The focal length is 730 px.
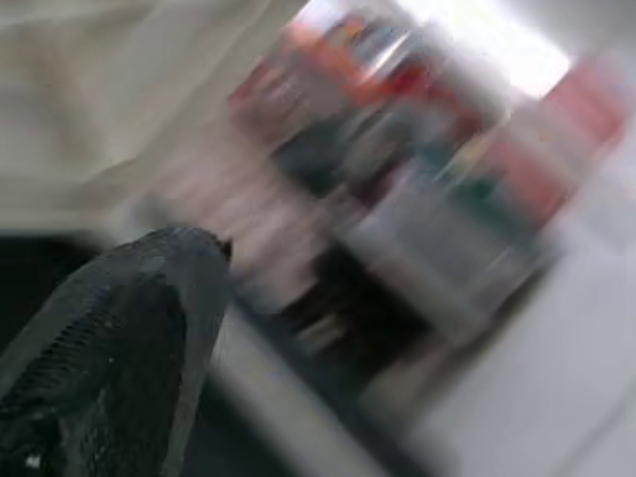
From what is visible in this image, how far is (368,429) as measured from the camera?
87.5 centimetres

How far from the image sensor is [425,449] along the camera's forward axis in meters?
0.904

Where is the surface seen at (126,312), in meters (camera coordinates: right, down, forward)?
(-0.019, 0.007, 0.076)

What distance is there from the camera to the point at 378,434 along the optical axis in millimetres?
880

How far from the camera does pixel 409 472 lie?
86.9 centimetres

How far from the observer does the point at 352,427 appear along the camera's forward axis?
861 mm

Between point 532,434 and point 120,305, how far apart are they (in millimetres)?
782

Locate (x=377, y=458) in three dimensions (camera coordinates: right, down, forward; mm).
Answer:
(69, 247, 854)

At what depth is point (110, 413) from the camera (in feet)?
0.236

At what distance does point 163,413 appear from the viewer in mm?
84

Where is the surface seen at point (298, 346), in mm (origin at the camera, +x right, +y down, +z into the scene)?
(-21, 128, 899)

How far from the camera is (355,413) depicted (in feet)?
2.892

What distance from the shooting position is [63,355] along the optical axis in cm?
7.1
